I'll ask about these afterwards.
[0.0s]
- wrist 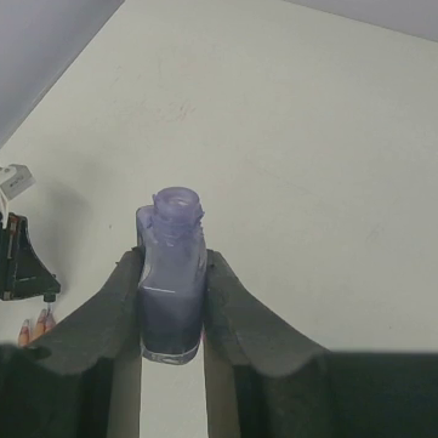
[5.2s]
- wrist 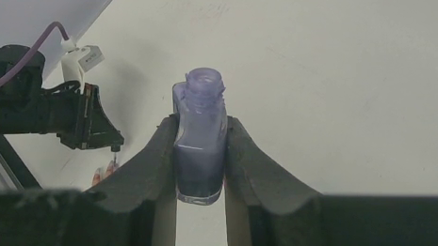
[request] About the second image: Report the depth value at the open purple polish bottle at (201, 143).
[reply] 11.8 cm
